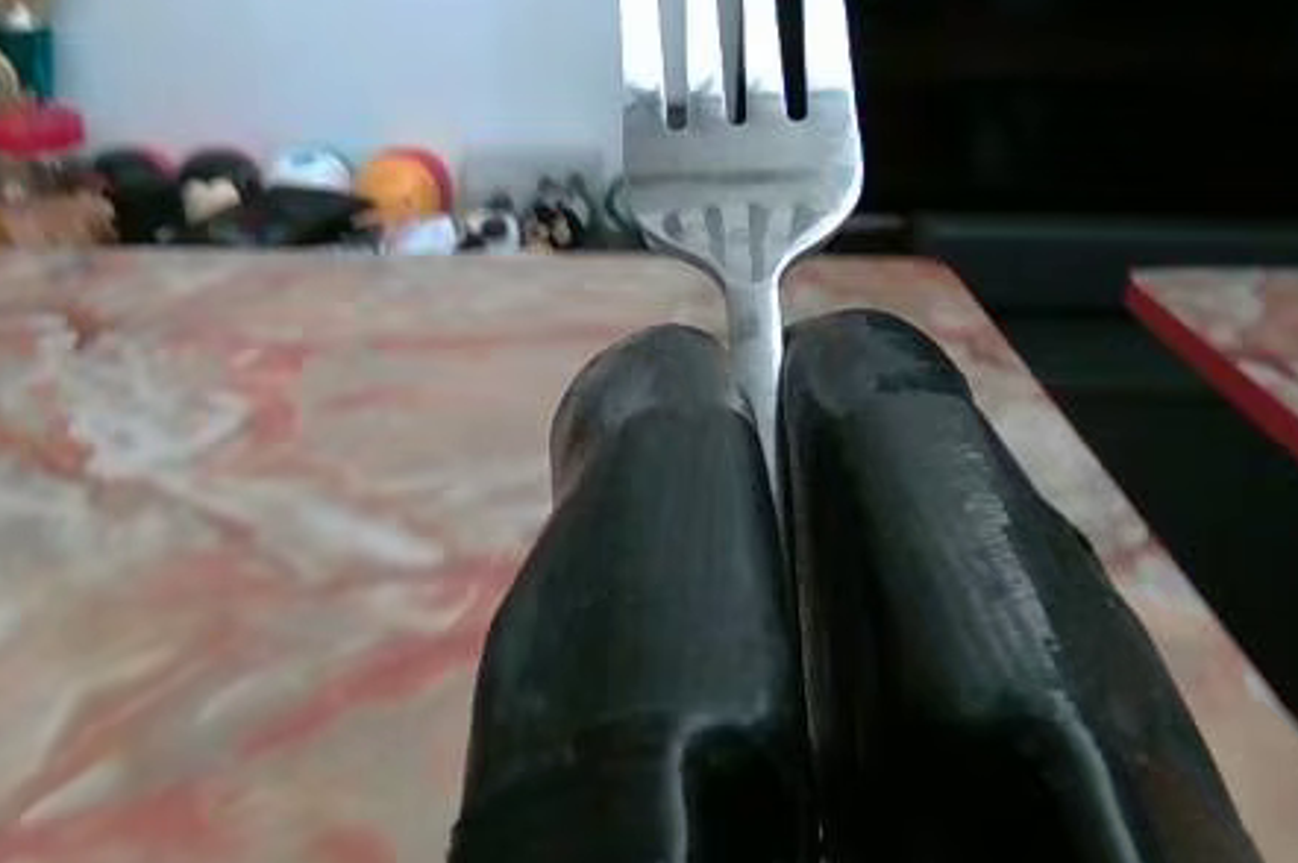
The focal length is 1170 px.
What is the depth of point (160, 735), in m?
0.331
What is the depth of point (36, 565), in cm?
41.3
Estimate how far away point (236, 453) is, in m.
0.493
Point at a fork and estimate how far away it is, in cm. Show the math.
Position in the image: (732, 192)
Opposite edges: (623, 141), (858, 135)
Size in the image = √((858 − 623)² + (141 − 135)²) = 235 px
Actual size ≈ 2.3 cm
Distance from the camera = focal length × actual size / size in the image = 1170 × 2.3 / 235 = 11.5 cm
